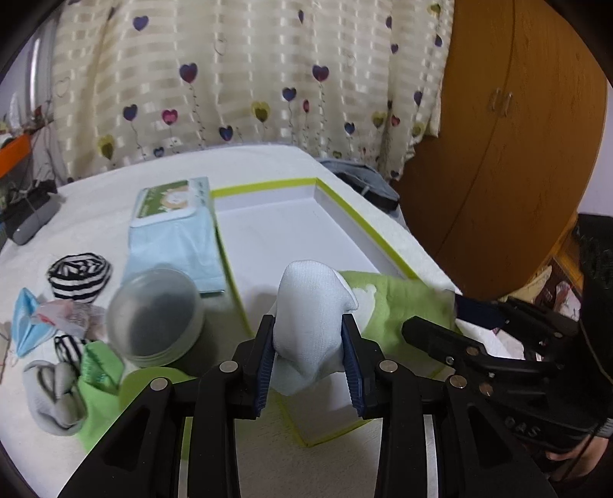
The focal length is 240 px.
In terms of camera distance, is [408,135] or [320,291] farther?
[408,135]

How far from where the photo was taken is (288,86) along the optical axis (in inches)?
22.12

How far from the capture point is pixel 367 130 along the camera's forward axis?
2.652ft

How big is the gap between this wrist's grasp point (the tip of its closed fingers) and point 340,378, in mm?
67

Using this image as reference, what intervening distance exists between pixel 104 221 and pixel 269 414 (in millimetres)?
338

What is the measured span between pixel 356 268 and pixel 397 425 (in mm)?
203

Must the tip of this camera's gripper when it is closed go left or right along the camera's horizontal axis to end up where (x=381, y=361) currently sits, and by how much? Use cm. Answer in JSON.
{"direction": "right", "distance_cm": 2.8}

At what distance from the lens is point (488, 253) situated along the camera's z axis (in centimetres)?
70.5

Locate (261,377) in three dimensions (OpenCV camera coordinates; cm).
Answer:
(-1.6, 4.2, 7.7)

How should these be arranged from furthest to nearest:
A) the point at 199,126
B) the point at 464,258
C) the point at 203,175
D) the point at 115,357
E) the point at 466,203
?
the point at 464,258 > the point at 466,203 > the point at 199,126 > the point at 203,175 > the point at 115,357

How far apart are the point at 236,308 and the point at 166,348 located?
0.087 m

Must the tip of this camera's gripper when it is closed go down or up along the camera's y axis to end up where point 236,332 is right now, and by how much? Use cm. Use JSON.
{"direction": "down", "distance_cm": 2.3}

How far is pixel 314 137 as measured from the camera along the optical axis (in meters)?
0.787

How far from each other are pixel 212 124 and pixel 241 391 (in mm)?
697

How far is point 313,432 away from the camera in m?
0.128

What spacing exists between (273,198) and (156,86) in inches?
20.79

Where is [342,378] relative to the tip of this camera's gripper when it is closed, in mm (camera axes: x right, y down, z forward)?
(28, 54, 30)

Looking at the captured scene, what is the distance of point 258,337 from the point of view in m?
0.096

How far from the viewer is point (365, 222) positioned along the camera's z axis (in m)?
0.255

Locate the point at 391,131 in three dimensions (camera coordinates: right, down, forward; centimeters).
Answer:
(34.7, -52.3, 81.1)

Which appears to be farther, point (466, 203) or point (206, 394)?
point (466, 203)

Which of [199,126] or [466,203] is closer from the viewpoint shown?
[199,126]

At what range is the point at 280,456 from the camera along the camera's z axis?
115 mm

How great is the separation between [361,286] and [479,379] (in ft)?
0.336

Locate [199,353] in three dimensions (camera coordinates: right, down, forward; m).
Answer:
(-0.081, 0.072, 0.158)

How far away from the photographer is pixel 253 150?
0.469 metres

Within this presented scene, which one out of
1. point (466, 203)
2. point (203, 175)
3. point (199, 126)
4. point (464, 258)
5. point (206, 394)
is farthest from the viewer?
point (464, 258)
